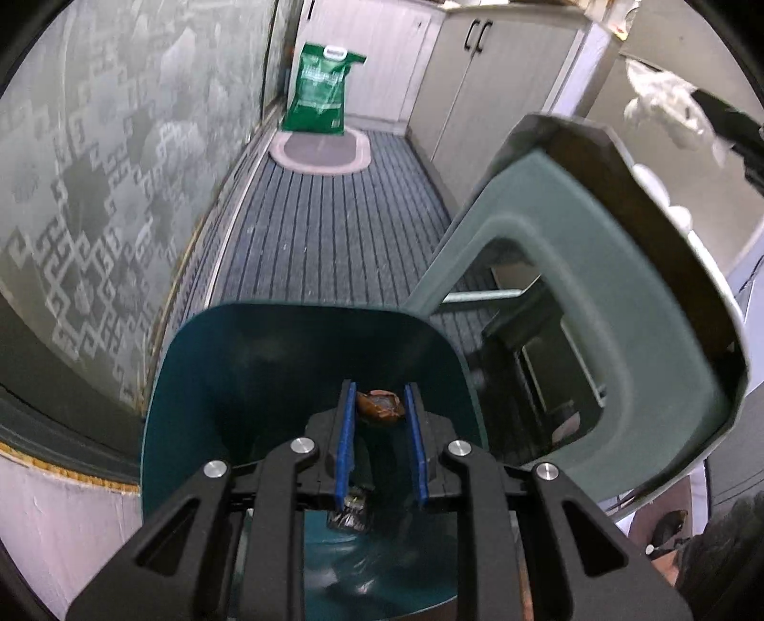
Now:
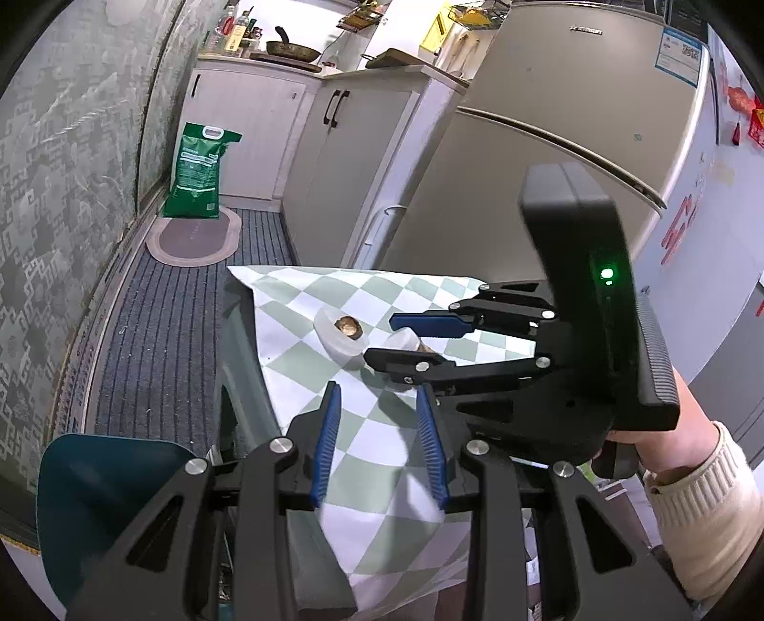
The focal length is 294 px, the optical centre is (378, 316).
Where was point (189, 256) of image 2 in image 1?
[320, 165]
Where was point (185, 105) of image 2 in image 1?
[301, 27]
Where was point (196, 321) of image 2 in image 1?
[338, 223]
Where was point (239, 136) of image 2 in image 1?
[363, 58]
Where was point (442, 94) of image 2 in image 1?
[601, 38]
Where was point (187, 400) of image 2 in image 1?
[333, 299]
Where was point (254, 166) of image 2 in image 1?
[379, 88]
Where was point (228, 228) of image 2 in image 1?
[356, 144]
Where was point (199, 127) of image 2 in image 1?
[319, 48]
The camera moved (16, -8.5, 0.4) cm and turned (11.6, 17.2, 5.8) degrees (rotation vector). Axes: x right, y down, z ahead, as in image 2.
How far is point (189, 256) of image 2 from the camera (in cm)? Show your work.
In image 1: (320, 165)
Lens distortion: too large to triangulate
Estimated depth ≈ 85.6 cm
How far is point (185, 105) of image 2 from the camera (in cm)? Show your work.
In image 1: (301, 27)
Lens distortion: too large to triangulate
Estimated depth ≈ 78.2 cm
